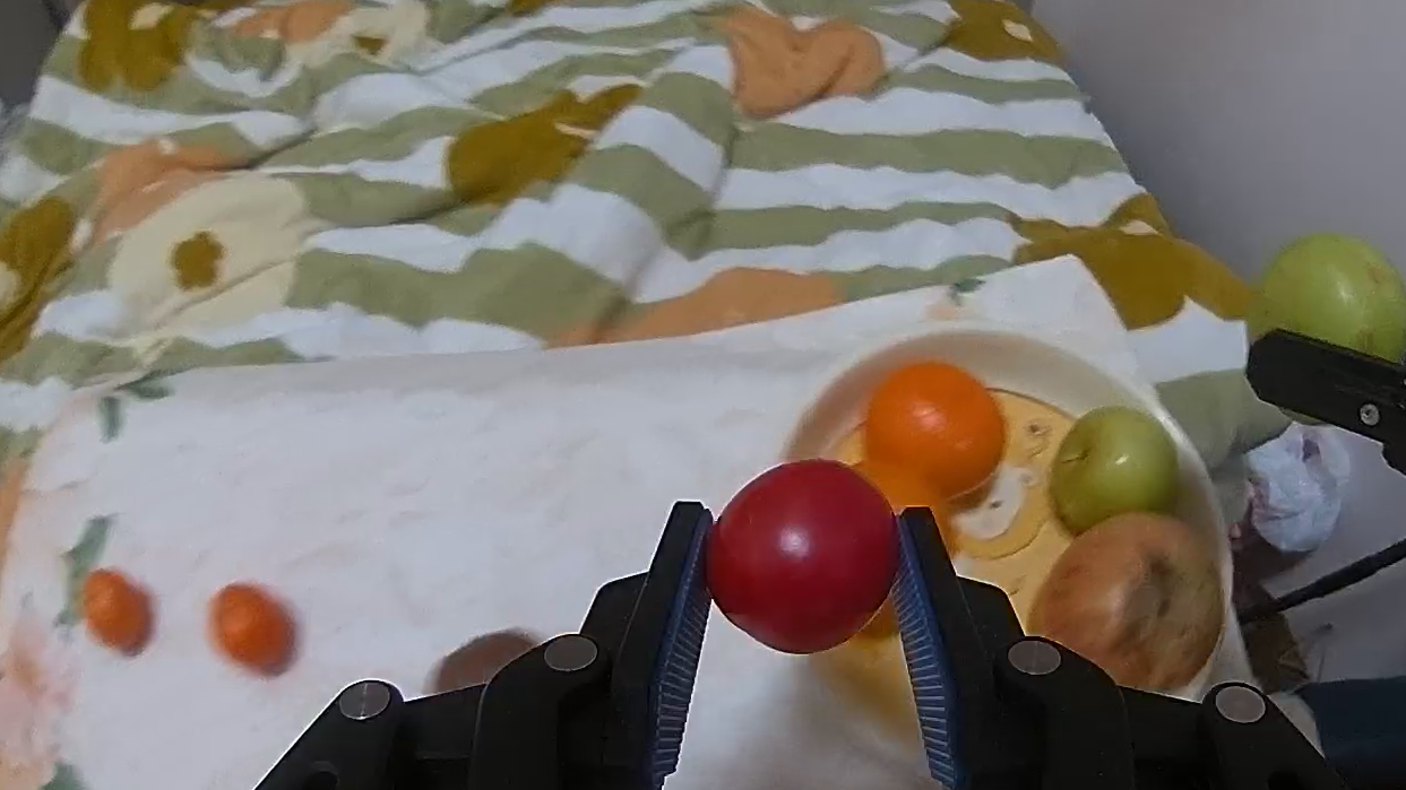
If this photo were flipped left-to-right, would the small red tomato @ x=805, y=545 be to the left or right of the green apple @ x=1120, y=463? right
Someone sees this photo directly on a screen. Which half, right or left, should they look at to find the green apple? right
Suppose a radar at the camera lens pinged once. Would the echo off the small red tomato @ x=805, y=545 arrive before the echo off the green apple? yes
